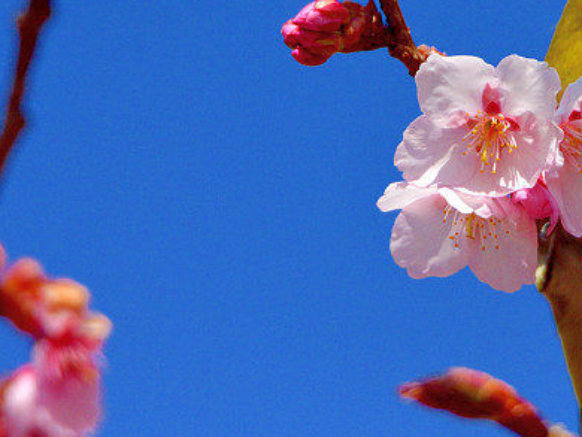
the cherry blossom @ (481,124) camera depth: 30.5 cm
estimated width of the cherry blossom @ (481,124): 3.2 cm
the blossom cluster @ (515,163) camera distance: 30.6 cm
